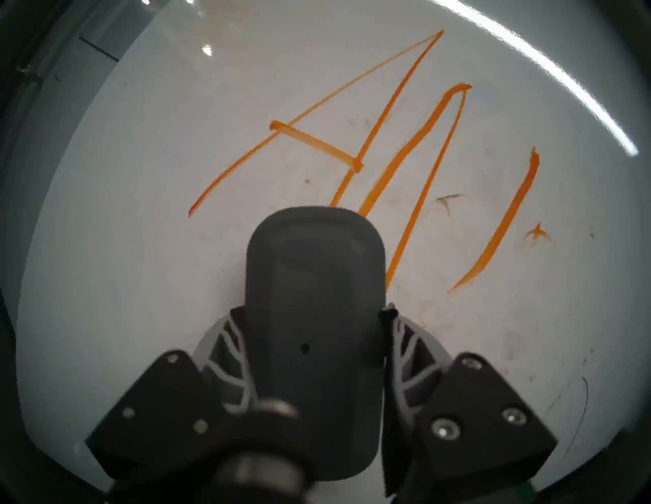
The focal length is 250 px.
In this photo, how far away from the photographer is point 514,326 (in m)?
0.107

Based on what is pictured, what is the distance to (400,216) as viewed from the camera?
0.390ft

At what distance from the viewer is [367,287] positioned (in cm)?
9.8

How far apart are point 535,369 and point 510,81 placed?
0.495 ft

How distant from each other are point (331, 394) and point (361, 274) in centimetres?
5.2

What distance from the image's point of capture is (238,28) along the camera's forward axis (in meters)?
0.138

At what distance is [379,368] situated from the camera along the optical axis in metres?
0.102

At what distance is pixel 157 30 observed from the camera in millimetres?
151

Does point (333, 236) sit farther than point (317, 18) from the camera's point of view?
No

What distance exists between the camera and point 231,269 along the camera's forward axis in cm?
13.4

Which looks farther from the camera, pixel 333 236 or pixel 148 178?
pixel 148 178

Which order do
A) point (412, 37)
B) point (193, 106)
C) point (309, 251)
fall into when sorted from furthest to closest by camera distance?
point (193, 106), point (412, 37), point (309, 251)

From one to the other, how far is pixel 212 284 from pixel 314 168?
0.084 meters

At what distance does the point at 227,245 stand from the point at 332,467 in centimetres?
12.1

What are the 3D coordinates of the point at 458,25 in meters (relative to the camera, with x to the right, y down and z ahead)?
(0.078, -0.127, 0.114)

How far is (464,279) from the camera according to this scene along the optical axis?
113mm

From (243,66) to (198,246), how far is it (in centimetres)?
11.0

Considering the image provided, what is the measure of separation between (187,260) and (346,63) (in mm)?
142

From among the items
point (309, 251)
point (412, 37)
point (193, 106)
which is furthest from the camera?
point (193, 106)

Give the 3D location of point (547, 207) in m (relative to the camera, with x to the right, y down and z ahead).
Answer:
(0.111, -0.020, 0.105)

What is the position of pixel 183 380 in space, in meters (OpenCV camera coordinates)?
(-0.038, 0.037, 0.062)

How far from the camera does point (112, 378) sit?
0.149 metres
